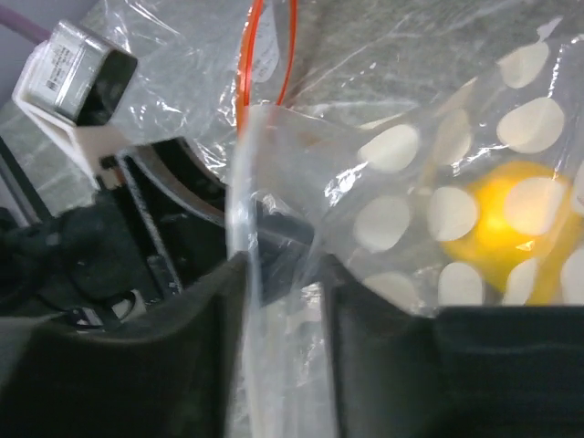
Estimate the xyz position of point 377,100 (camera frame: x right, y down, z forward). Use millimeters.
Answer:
(67, -99, 307)

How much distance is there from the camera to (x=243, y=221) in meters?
0.184

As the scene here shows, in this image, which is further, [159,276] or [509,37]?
[509,37]

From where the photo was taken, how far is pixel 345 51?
0.333m

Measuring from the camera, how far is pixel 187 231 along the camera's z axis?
0.181m

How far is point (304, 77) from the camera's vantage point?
0.339 meters

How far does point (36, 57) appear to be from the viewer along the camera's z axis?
0.161 meters

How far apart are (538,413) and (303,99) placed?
32.3 cm

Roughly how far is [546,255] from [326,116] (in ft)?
0.648

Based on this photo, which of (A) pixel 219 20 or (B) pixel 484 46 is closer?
(B) pixel 484 46

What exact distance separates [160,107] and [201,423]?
0.368 m

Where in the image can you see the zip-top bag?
(401, 146)

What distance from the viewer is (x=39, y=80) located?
0.534ft

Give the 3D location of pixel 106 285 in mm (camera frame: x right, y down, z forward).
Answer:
(-105, 37, 193)

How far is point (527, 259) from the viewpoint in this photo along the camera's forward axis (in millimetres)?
215

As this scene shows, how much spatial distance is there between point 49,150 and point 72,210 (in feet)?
0.964

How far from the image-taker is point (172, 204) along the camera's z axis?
176mm

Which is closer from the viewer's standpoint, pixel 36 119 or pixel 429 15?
pixel 36 119
